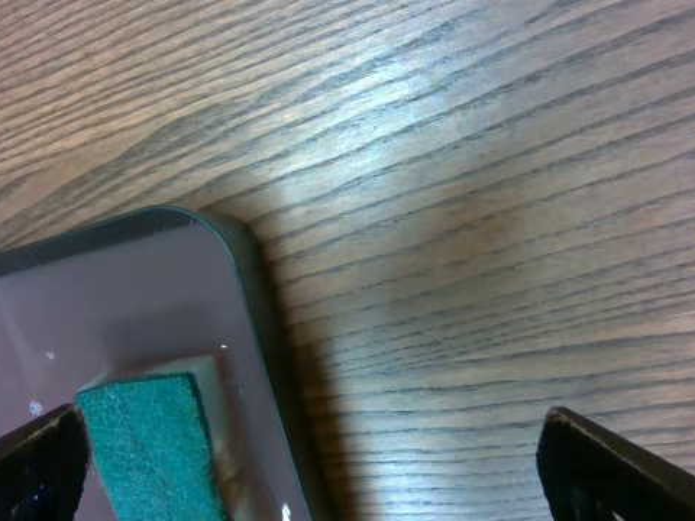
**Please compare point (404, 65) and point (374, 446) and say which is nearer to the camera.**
Point (404, 65)

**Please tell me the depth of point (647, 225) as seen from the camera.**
Around 0.166 m

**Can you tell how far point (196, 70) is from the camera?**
Around 0.176 m

